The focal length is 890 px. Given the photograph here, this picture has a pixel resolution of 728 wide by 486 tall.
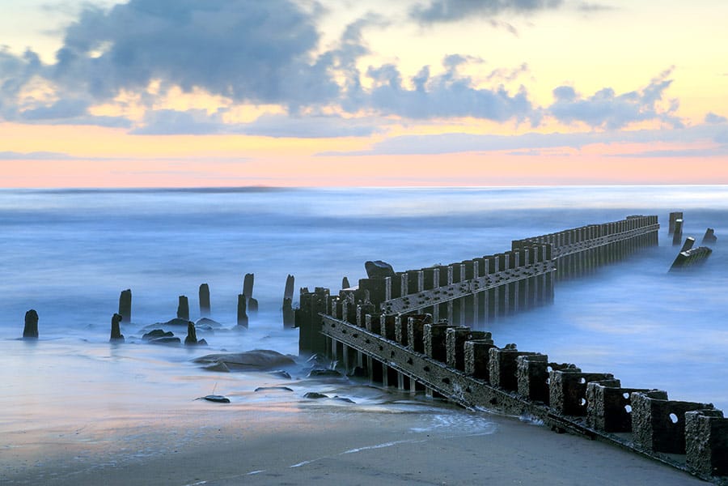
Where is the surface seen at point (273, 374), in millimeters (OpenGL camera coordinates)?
(-1230, -1777, -11984)

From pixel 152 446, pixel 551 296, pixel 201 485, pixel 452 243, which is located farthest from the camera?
pixel 452 243

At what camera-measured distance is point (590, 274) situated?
2936 cm

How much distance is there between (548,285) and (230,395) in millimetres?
12917

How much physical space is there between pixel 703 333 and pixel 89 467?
53.0 ft

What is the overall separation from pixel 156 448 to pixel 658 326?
1607cm

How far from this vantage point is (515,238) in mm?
56875

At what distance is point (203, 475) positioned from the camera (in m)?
5.78

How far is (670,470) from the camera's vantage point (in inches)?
213

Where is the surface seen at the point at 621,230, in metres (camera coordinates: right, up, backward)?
(10.30, 0.50, -35.44)

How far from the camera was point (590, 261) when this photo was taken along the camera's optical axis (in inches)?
1176

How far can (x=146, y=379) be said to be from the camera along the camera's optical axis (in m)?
12.1

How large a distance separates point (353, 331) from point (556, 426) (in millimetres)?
4600

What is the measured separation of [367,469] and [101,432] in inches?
121

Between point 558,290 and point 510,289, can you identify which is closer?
point 510,289

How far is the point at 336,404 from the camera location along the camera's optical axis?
898cm

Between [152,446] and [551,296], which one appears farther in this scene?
[551,296]

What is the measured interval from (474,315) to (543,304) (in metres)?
5.20

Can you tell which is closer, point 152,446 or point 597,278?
point 152,446

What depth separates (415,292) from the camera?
534 inches

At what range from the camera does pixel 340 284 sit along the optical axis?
29.5 meters

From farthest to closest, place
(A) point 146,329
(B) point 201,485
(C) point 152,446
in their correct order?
(A) point 146,329 > (C) point 152,446 > (B) point 201,485

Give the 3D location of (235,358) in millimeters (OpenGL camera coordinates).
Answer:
(-1847, -1661, -12773)
